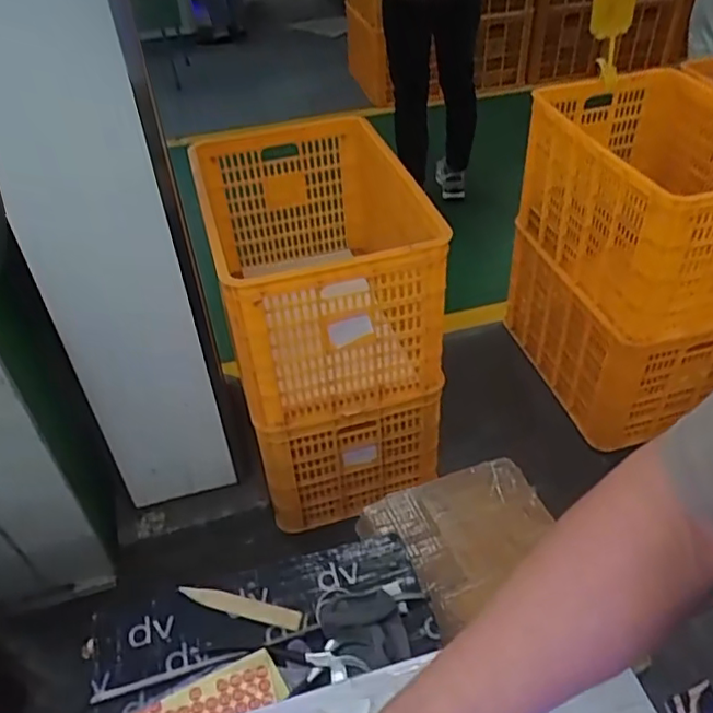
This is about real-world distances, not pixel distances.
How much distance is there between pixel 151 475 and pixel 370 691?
116.9cm

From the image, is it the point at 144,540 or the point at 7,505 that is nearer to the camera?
the point at 7,505

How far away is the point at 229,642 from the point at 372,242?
1.396m

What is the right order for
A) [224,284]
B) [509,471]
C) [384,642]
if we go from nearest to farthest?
[384,642] < [509,471] < [224,284]

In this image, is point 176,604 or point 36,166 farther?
point 36,166

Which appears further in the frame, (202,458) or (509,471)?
(202,458)

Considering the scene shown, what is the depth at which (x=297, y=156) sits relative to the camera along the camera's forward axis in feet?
5.655

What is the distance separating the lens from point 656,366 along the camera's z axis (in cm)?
167.8

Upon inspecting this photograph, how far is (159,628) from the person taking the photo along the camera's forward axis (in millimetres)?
782

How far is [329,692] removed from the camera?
1.975ft

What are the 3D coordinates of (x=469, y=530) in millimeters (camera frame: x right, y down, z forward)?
(158, 244, 943)

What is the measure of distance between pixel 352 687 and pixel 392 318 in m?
0.823

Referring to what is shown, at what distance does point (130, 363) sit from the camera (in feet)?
4.989

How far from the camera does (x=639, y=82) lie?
177.5cm

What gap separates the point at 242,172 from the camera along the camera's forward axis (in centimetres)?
170.0

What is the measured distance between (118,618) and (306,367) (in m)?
0.656

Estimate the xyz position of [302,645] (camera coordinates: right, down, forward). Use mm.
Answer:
(-60, 321, 750)

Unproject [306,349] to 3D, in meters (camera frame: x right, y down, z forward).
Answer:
(-0.098, -0.014, 1.330)

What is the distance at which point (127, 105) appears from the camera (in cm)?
114.0

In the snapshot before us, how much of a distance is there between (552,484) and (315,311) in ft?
2.928

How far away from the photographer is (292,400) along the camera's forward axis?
55.81 inches

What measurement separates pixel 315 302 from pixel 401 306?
17.4 centimetres

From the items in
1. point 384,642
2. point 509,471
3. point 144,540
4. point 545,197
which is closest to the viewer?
point 384,642
